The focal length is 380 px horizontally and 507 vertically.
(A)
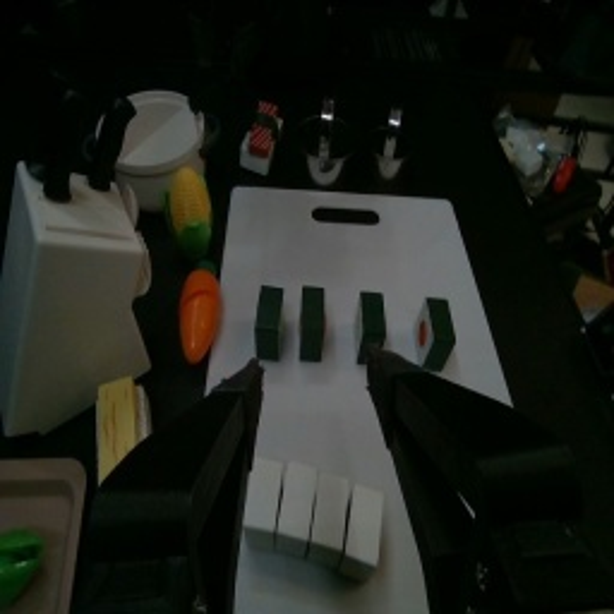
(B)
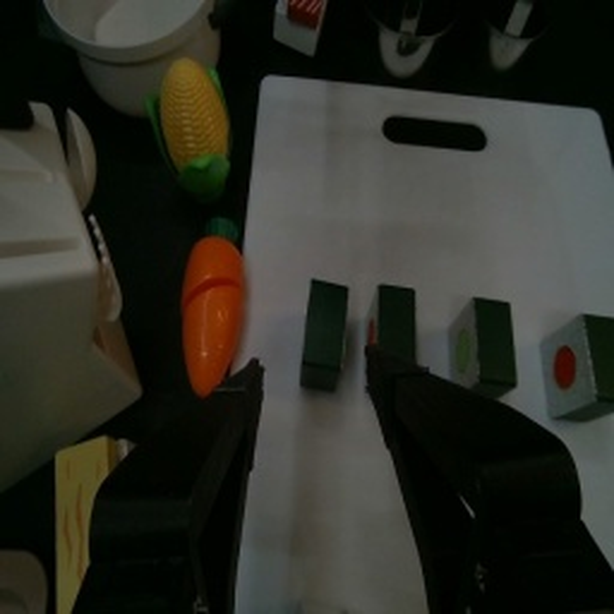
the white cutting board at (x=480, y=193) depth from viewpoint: 28.9 cm.
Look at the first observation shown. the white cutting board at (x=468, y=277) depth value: 41.9 cm.
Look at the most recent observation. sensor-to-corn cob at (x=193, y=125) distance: 23.9 cm.
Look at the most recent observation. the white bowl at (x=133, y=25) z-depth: 29.9 cm.
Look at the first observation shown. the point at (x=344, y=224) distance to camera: 44.2 cm.
